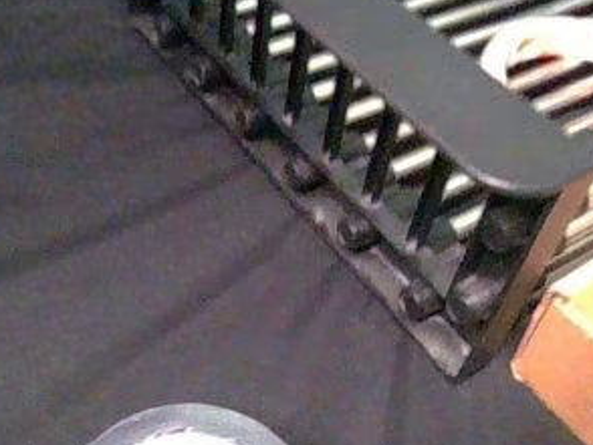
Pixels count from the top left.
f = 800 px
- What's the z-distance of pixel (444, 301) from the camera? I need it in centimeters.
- 24.3 centimeters.
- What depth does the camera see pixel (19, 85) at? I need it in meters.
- 0.317 meters.
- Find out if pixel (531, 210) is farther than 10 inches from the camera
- No.
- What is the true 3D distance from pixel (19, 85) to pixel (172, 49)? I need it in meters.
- 0.065 meters.
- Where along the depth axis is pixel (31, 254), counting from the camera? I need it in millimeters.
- 258 millimeters.
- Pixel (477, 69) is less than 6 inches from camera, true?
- No.
